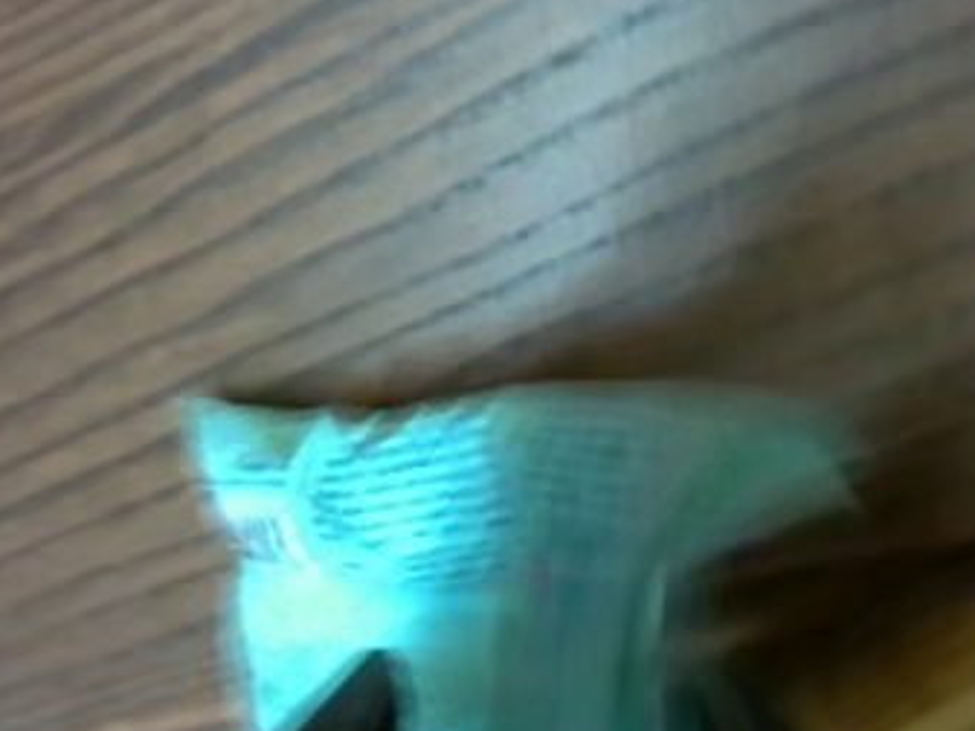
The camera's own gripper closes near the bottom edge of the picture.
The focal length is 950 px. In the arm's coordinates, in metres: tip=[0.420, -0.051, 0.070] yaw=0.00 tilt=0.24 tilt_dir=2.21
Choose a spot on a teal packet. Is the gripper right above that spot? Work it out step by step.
Teal packet: at (471, 535)
Spot straight below the gripper: (602, 475)
Gap right in the picture ≈ -0.022 m
Gap up in the picture ≈ -0.012 m
Picture right, in the arm's axes = (cos(yaw), sin(yaw)) = (cos(0.00), sin(0.00)) = (1.000, 0.000)
Picture up, in the arm's axes = (-sin(yaw), cos(yaw)) = (0.000, 1.000)
Move = gap right · picture right + gap up · picture up = -0.022 · (1.000, 0.000) + (-0.012) · (0.000, 1.000) = (-0.022, -0.012) m
Goal = tip + move = (0.420, -0.051) + (-0.022, -0.012) = (0.398, -0.063) m
Distance to move = √((-0.022)² + (-0.012)²) = 0.025 m
Lined up (within 0.02 m)? 0.025 ≥ 0.02, so no
